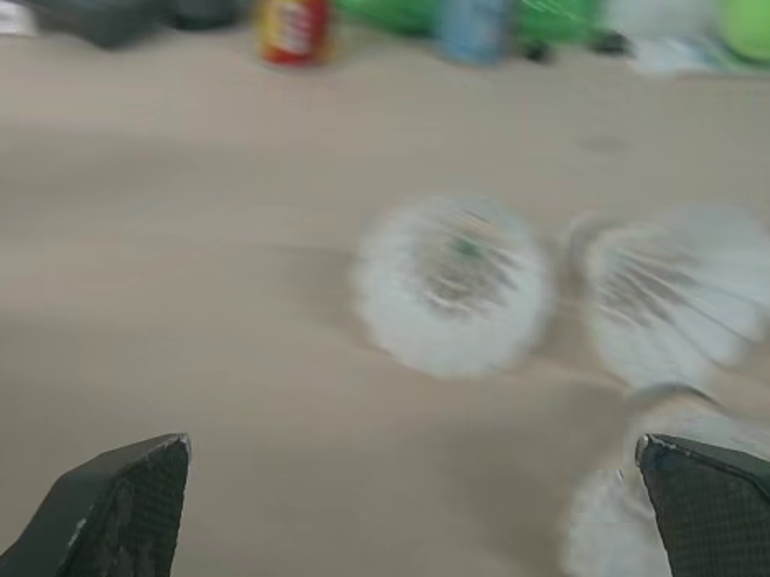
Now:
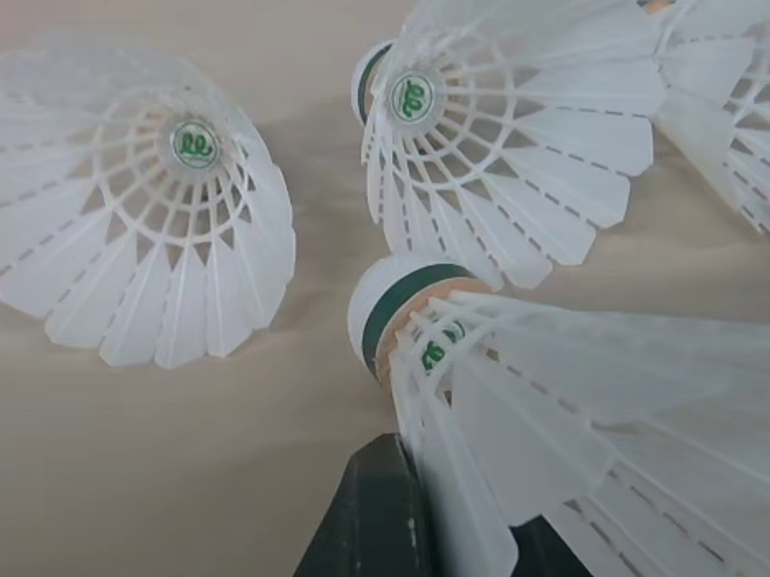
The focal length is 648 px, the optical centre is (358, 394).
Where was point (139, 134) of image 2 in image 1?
[431, 228]
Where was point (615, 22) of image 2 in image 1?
[742, 234]
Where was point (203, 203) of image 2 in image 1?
[452, 278]
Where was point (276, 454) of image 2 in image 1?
[487, 432]
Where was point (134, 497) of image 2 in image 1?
[400, 434]
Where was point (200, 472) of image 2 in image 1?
[440, 431]
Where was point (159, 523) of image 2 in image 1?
[416, 450]
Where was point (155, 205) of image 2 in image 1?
[424, 272]
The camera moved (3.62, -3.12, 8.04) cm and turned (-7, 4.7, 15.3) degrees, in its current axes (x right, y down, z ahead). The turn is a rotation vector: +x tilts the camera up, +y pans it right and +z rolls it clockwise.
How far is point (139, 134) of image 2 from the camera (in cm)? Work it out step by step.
Same point in image 1: (431, 228)
Lens distortion: small
With the camera's turn undone = (431, 228) rotated by (7, -4.7, -15.3) degrees = (321, 135)
Parallax in x = 321 - 139 = 182 px
Pixels from centre = 321 - 358 = -37 px
Depth = (focal length · move right - pixels from centre · move ahead) / parallax = (648 · 3.62 - (-37) · 8.04) / 182 = (2345.76 - (-297.48)) / 182 = 2643.24 / 182 = 14.5 cm
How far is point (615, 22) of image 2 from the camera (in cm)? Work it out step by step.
Same point in image 1: (742, 234)
Lens distortion: small
With the camera's turn undone = (742, 234) rotated by (7, -4.7, -15.3) degrees = (624, 65)
Parallax in y = 65 - 22 = 43 px
Pixels from centre = 65 - 394 = -329 px
Depth = (focal length · move down - pixels from centre · move ahead) / parallax = (648 · (-3.12) - (-329) · 8.04) / 43 = (-2021.76 - (-2645.16)) / 43 = 623.4 / 43 = 14.5 cm
